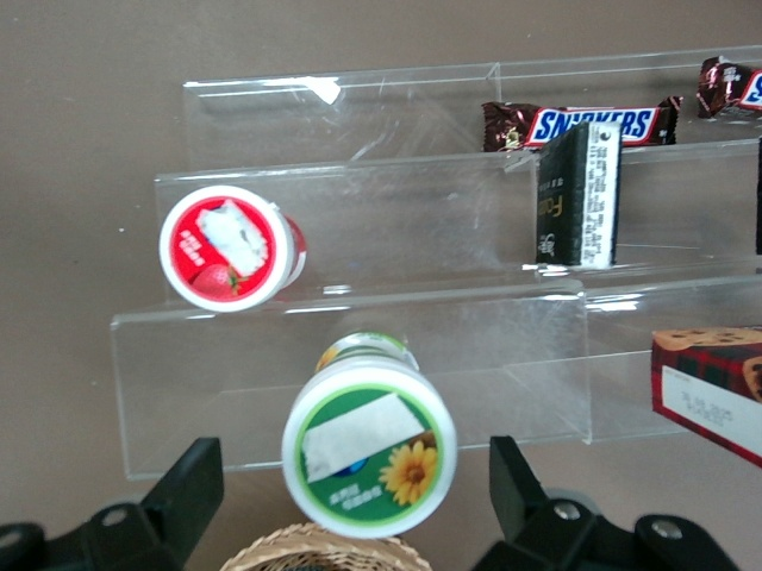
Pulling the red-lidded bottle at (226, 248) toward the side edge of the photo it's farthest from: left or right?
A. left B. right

B.

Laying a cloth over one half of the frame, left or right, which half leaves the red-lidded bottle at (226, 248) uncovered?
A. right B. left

A.

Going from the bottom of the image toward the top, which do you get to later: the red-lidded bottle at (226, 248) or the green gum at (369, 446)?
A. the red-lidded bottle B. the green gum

A.

